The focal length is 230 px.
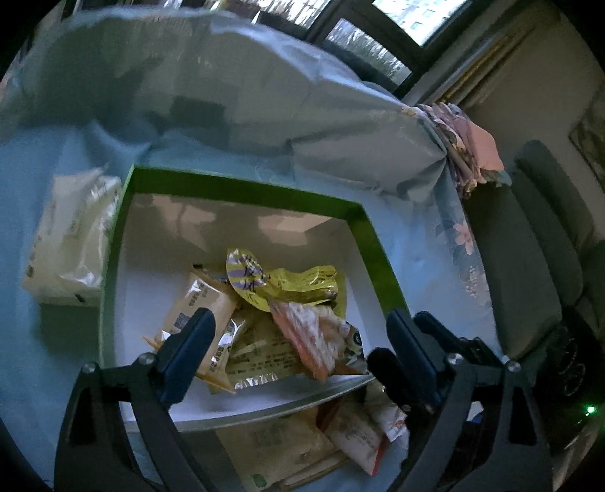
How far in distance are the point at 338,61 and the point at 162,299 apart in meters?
0.629

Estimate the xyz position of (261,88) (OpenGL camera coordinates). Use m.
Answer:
(-0.074, 0.280, -0.333)

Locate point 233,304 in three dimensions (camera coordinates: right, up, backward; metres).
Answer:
(-0.057, -0.046, -0.177)

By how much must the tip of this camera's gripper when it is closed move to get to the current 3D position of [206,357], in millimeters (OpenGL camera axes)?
(-69, -44, -11)

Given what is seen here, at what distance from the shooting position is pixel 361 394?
21.3cm

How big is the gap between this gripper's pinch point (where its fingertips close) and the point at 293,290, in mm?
85

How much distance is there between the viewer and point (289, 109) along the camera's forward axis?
14.76 inches

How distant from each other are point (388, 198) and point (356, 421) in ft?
1.517

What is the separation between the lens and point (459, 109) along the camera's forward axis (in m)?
0.647

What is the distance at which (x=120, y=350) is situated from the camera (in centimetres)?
12.3

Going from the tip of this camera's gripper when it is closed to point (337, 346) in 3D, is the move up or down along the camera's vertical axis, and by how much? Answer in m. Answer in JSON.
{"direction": "down", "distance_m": 0.049}

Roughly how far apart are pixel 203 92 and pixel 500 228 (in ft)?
3.227

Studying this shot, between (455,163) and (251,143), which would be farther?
(455,163)

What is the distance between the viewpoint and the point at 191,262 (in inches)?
8.34

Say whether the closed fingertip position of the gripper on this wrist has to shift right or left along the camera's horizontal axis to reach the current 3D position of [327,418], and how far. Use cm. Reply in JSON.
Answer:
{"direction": "right", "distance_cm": 2.1}

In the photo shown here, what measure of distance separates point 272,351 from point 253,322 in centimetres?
3.2

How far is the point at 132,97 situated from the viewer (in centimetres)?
23.7

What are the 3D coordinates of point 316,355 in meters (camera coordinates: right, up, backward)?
(0.010, -0.083, -0.165)

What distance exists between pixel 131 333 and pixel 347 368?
0.190 m

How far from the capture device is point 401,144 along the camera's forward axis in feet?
1.690

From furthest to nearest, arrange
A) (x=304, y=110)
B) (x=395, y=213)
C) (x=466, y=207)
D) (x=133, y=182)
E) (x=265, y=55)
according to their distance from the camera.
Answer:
(x=466, y=207) → (x=395, y=213) → (x=304, y=110) → (x=265, y=55) → (x=133, y=182)

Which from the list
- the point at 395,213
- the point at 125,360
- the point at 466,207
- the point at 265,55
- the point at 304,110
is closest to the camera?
the point at 125,360

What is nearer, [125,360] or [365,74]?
[125,360]

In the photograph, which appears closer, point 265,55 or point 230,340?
point 230,340

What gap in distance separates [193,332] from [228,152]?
12.31 inches

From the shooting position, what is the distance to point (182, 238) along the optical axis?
0.718 feet

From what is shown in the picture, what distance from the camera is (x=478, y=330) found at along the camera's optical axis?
1.497ft
